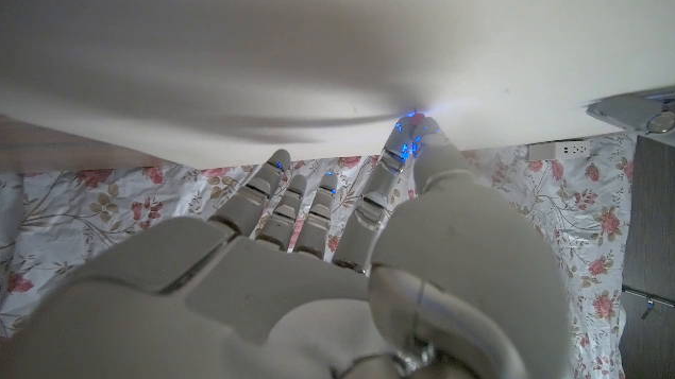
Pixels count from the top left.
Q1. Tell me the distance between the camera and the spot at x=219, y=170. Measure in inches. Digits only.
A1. 19.5

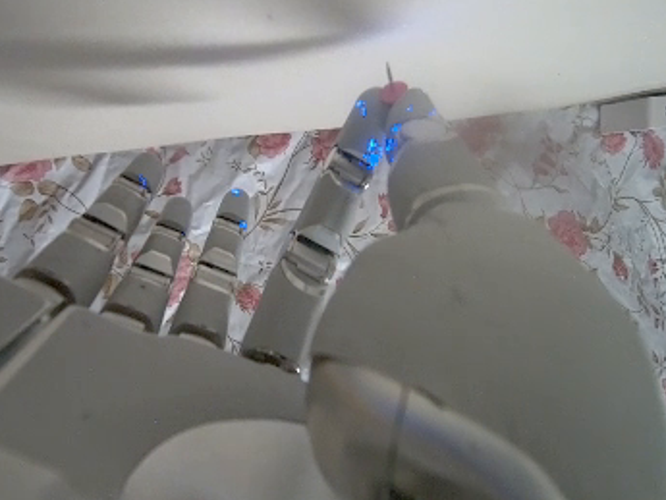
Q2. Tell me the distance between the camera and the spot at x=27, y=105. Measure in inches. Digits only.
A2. 6.4

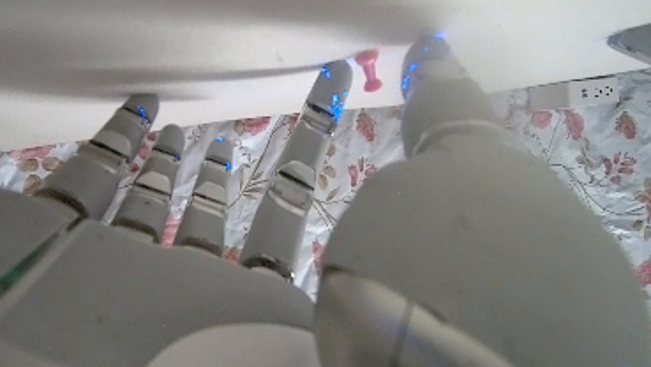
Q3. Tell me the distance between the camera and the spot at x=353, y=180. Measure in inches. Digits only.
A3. 24.5

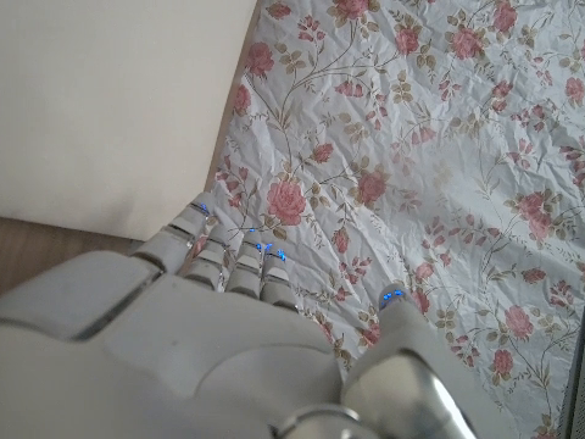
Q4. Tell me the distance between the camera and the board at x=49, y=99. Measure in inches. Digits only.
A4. 4.4

